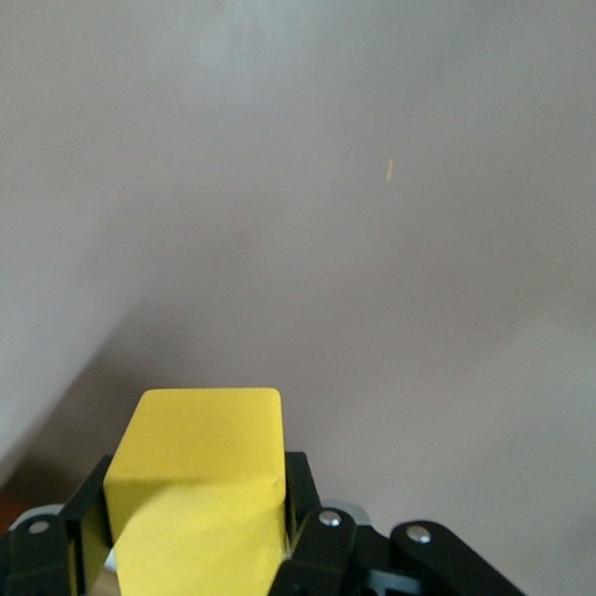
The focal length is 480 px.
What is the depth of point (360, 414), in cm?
50.6
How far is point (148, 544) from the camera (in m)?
0.13
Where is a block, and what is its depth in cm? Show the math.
Position in the image: (196, 474)
Edge pixels: (104, 492), (284, 492)
Size in the image = 284 - 104 = 180 px
True size ≈ 4.8 cm
Distance = focal length · true size / size in the image = 480 · 4.8 / 180 = 12.8 cm
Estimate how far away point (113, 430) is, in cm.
49.6
